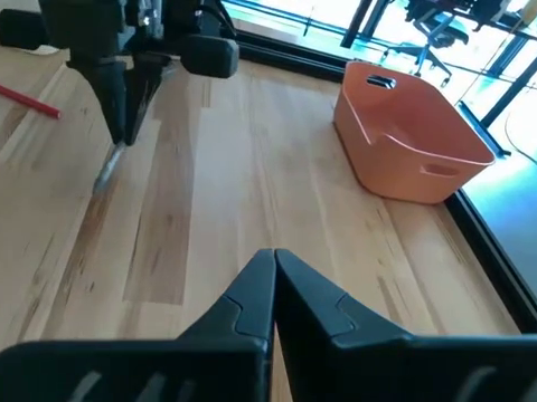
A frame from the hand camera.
**To make the centring error on the yellow-orange rounded bin at [386, 146] worse, should the camera be rotated right or left?
(A) left
(B) right**
(A)

**For the yellow-orange rounded bin at [386, 146] to come late in a sideways sweep across the picture, which side should the sweep start on, left or right?
(A) left
(B) right**
(A)

